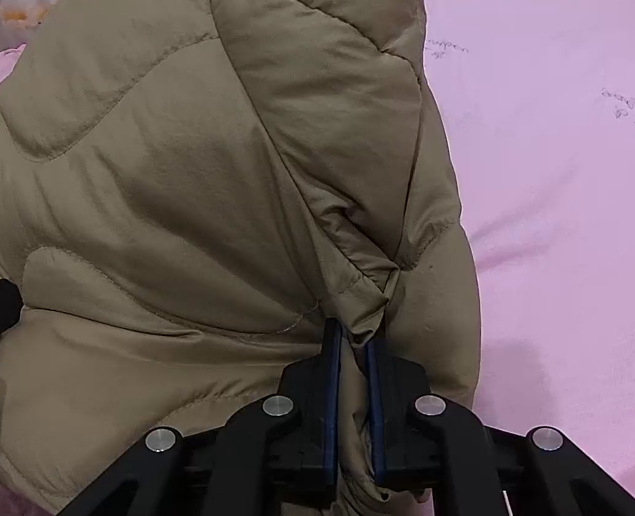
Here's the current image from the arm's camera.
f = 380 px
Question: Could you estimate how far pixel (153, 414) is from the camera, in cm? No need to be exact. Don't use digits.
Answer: ten centimetres

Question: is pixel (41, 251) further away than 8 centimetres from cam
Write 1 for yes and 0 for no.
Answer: 1

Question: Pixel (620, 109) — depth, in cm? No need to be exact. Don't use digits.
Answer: seventeen centimetres

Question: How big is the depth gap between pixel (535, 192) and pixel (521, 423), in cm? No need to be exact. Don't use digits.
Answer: five centimetres

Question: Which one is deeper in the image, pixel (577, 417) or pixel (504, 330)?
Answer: pixel (504, 330)

